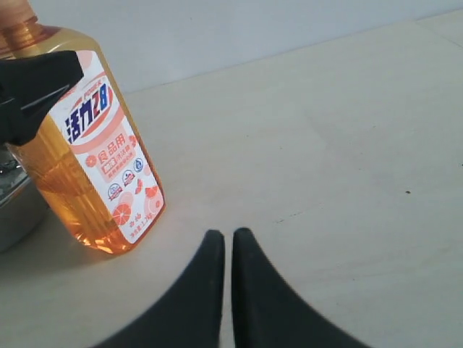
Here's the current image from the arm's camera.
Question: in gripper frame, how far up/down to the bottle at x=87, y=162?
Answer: 3.7 centimeters down

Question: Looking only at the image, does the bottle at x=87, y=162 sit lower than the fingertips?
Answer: no

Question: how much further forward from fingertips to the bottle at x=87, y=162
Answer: 17.8 centimeters

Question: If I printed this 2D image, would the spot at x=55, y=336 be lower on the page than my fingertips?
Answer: yes

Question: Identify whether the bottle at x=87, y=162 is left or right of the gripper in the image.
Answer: left

